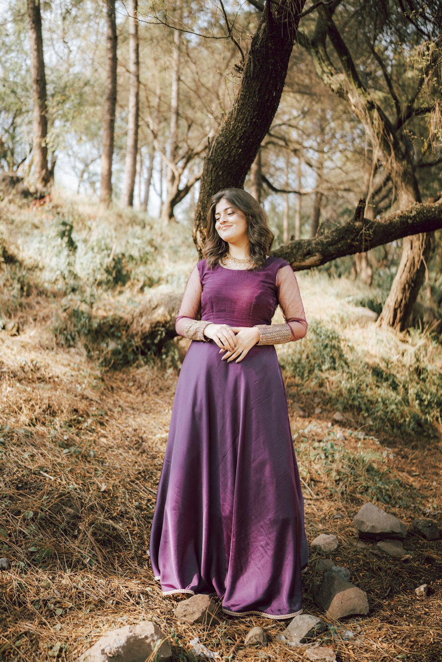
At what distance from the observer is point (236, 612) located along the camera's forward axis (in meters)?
2.19

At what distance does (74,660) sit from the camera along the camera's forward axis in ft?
5.83

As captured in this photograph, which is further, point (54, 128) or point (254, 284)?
point (54, 128)

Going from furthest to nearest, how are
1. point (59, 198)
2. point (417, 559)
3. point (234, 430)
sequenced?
point (59, 198) → point (417, 559) → point (234, 430)

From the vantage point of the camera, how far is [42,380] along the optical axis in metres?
4.03

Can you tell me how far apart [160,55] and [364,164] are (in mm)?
5152

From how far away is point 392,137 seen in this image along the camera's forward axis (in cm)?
595

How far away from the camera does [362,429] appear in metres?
4.87

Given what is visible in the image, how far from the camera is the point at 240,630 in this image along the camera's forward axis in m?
2.14

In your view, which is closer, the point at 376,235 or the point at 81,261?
the point at 376,235

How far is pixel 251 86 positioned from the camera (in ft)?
10.9

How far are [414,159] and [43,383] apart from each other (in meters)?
6.80

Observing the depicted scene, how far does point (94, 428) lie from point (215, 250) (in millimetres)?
1987

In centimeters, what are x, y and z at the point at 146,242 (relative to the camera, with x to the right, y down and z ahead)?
(-127, -151, 787)

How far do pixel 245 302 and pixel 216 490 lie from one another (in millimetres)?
950

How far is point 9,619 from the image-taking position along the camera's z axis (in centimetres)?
192

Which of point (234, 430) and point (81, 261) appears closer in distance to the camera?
point (234, 430)

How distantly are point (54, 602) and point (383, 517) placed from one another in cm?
208

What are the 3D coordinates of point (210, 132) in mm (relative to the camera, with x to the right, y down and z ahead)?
(-220, -4203, 9828)

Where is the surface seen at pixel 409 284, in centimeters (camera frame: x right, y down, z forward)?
(272, -67, 671)

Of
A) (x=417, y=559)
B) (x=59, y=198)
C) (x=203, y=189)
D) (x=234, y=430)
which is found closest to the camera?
(x=234, y=430)

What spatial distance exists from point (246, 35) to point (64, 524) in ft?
11.2

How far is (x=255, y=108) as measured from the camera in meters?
3.39
